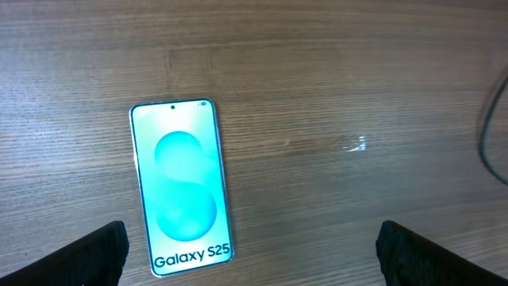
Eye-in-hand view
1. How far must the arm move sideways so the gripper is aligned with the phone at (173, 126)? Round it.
left: 7 centimeters
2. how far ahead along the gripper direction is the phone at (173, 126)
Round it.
13 centimeters
